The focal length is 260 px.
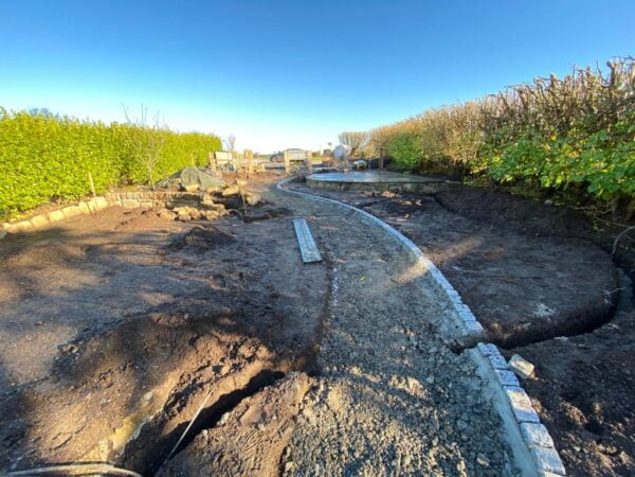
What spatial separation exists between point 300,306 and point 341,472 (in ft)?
5.25

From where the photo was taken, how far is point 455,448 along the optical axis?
1623 mm

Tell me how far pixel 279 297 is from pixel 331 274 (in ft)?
3.34

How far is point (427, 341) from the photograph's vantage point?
2.52m

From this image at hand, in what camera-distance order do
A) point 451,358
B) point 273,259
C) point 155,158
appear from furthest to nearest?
point 155,158 > point 273,259 > point 451,358

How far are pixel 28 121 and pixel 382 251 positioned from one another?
8.72 m

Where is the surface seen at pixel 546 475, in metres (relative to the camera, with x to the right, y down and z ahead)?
(1.16, 1.20, 1.30)

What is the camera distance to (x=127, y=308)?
2.78 m

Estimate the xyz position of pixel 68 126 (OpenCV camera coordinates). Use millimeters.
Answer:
(-6810, -3051, 6992)

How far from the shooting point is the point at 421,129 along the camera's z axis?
11852 mm

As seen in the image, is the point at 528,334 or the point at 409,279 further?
the point at 409,279

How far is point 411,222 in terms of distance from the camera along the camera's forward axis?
19.8 ft

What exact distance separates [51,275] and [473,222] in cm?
753

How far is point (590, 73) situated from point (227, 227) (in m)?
7.77

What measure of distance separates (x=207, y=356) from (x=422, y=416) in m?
1.74

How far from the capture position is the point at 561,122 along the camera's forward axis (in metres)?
5.07

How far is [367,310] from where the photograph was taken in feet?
9.95

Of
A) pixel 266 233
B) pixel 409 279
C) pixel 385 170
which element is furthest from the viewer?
pixel 385 170

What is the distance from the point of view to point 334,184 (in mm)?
10961

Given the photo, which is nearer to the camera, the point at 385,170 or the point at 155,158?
the point at 155,158

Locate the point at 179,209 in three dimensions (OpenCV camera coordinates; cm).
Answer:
(-374, -79, 692)

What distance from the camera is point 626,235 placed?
375 cm

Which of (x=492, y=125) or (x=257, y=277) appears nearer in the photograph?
(x=257, y=277)
